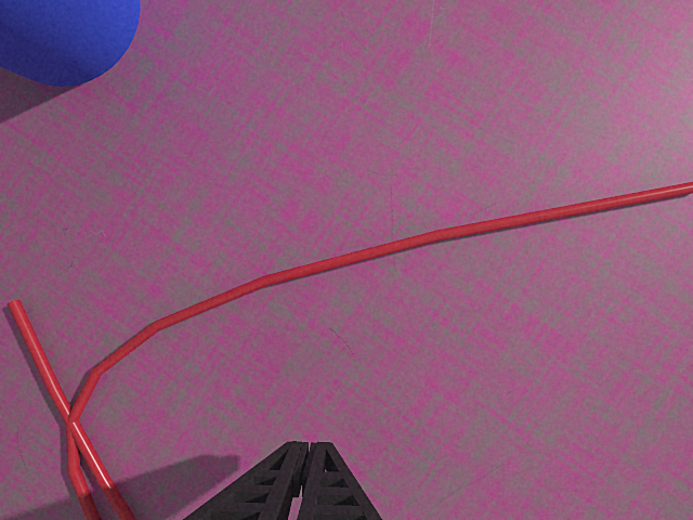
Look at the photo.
In the plane perpendicular to the gripper's axis, the tool must move to align with the spot at pixel [2, 115] by 11.6 cm left and 10.7 cm up.
The gap from the gripper tips to the spot at pixel [515, 352] is around 7.4 cm.
To point straight at the spot at pixel [271, 30], the robot's hand shifts in its camera picture up.
From the hand's current position, the spot at pixel [271, 30] is to the left.
